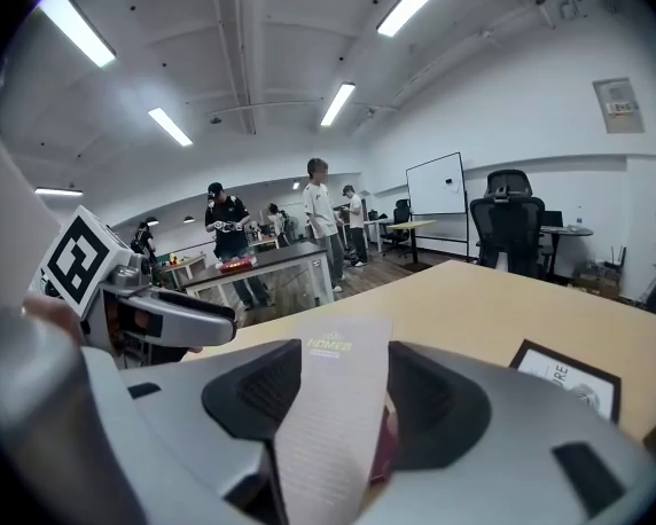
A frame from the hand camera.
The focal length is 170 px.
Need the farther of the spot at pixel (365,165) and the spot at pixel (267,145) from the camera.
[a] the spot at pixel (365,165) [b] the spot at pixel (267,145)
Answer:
[a] the spot at pixel (365,165)
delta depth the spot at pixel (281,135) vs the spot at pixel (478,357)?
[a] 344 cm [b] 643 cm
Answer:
[a] 344 cm
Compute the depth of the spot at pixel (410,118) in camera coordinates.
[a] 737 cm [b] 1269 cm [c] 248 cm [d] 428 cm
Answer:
[c] 248 cm
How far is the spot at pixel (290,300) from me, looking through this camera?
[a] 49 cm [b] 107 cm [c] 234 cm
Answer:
[c] 234 cm
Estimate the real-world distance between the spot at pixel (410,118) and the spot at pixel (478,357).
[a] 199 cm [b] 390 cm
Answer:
[b] 390 cm
